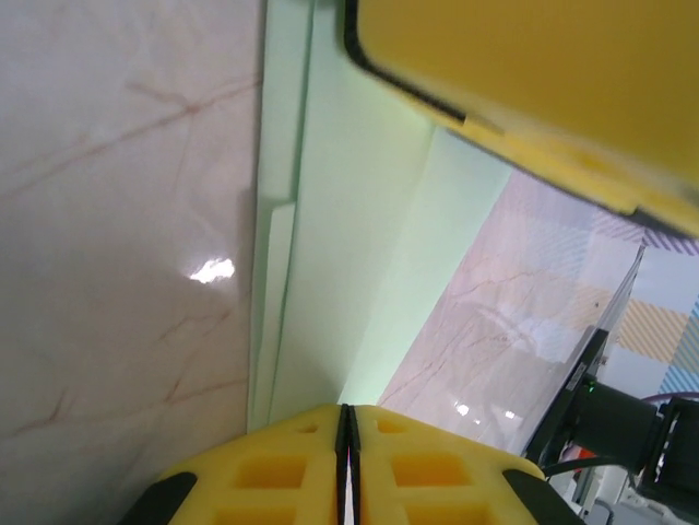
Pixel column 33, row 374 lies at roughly 2 inches from the camera.
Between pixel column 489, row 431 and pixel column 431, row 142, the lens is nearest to pixel column 431, row 142.
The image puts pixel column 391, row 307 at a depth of 4 inches.
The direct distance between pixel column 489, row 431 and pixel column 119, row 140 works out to 9 inches.
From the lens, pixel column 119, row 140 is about 2 inches away.
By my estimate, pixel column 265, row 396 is 3 inches from the camera.
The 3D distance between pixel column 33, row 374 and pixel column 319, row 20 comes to 2 inches.
